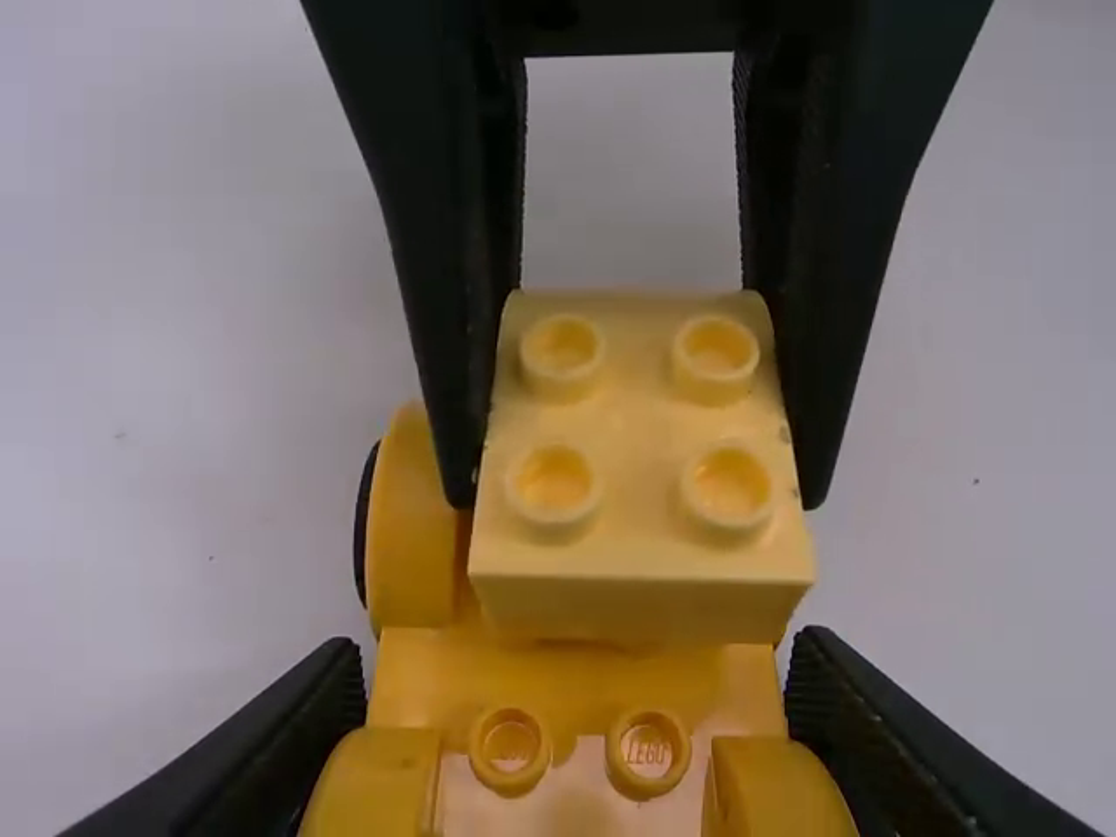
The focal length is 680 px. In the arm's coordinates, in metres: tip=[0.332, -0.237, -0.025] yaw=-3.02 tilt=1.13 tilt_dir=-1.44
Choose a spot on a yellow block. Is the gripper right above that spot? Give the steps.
Yellow block: at (640, 445)
Spot straight below the gripper: (576, 672)
Error right in the picture ≈ 0.009 m
Error up in the picture ≈ 0.012 m
Picture right, in the arm's axes = (cos(yaw), sin(yaw)) = (cos(-3.02), sin(-3.02)) = (-0.993, -0.121)
Picture up, in the arm's axes = (-sin(yaw), cos(yaw)) = (0.121, -0.993)
Move = error right · picture right + error up · picture up = 0.009 · (-0.993, -0.121) + 0.012 · (0.121, -0.993) = (-0.007, -0.013) m
New position = tip + move = (0.332, -0.237) + (-0.007, -0.013) = (0.325, -0.250) m
Length of the move = √((-0.007)² + (-0.013)²) = 0.015 m
Lined up (within 0.02 m)? 0.015 < 0.02, so yes
